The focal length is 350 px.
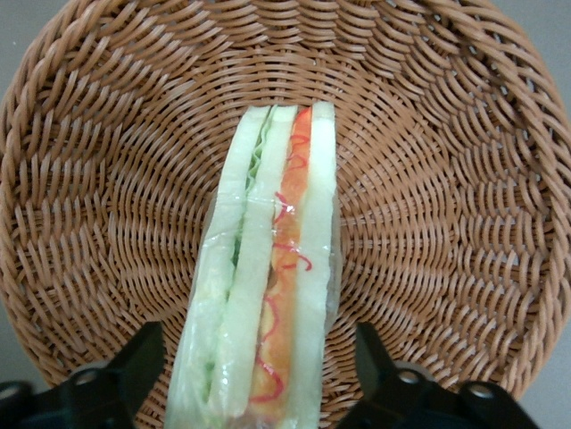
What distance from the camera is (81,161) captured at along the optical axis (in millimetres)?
195

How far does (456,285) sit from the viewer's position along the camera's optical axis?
0.692 feet

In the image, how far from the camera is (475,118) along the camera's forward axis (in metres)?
0.170

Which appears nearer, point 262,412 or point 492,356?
point 262,412

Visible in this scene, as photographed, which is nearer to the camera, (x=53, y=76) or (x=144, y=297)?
(x=53, y=76)

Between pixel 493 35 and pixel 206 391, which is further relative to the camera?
pixel 493 35

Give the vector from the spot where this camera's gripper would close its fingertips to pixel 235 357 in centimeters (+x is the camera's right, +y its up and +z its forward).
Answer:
(-0.5, 0.7, -5.1)

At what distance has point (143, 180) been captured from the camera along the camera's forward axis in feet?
0.682

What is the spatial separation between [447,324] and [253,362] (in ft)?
0.481

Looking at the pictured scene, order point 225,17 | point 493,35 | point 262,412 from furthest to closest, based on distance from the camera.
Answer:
point 225,17
point 493,35
point 262,412

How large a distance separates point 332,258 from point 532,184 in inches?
4.13

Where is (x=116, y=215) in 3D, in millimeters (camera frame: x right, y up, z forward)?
(-107, 2, 214)

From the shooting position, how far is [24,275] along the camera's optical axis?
0.188 m

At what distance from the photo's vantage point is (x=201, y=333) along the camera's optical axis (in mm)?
117

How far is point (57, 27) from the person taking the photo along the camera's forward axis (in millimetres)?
154

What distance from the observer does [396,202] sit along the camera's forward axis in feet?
0.661

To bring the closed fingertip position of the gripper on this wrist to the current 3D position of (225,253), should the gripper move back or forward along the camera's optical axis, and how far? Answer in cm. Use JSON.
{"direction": "back", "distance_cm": 3.1}

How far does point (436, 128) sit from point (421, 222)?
54mm

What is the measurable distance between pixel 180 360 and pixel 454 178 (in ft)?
0.567

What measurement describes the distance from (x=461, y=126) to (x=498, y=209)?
0.048 m

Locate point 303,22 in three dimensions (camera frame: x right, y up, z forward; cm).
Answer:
(0.8, 10.0, 17.5)

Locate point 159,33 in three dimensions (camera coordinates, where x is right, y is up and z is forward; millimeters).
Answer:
(-63, 91, 168)

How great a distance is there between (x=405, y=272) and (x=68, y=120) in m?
0.205

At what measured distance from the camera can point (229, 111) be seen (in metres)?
0.195

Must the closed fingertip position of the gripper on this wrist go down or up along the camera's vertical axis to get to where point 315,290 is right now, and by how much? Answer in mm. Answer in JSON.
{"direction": "up", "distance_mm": 27}

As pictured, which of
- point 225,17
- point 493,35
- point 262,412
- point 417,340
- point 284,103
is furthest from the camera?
point 417,340

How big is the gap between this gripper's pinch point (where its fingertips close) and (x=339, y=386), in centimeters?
9.8
